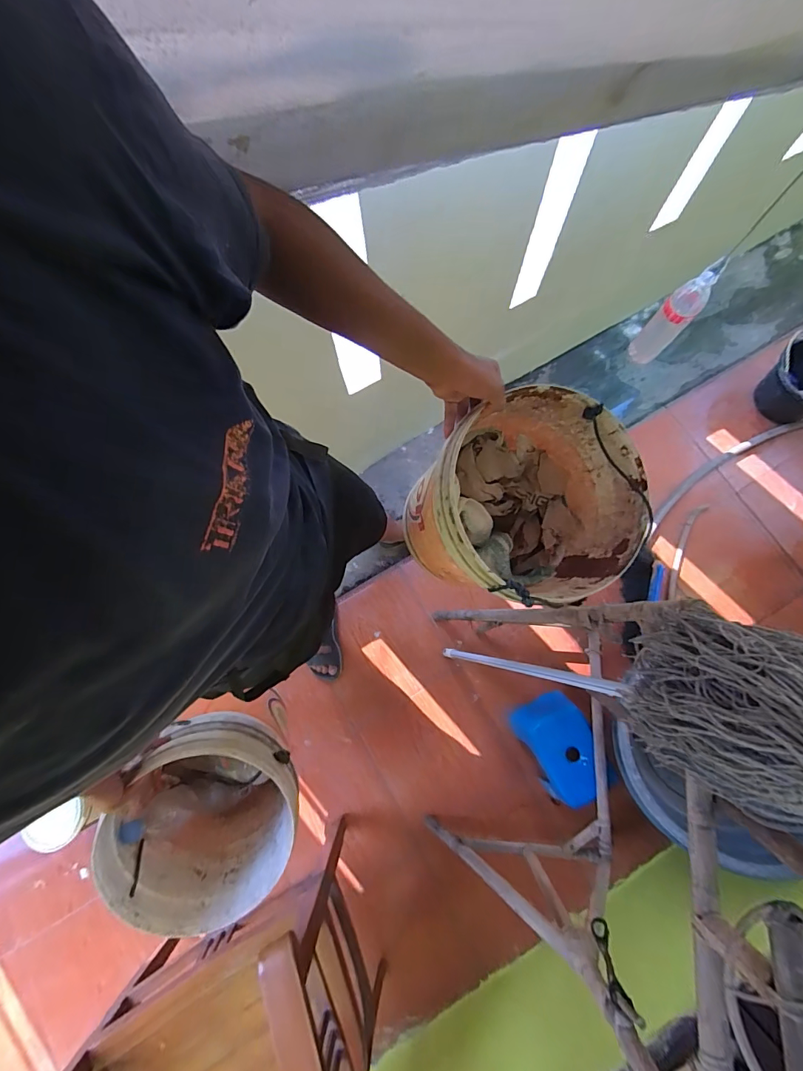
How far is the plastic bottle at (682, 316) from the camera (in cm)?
114.2
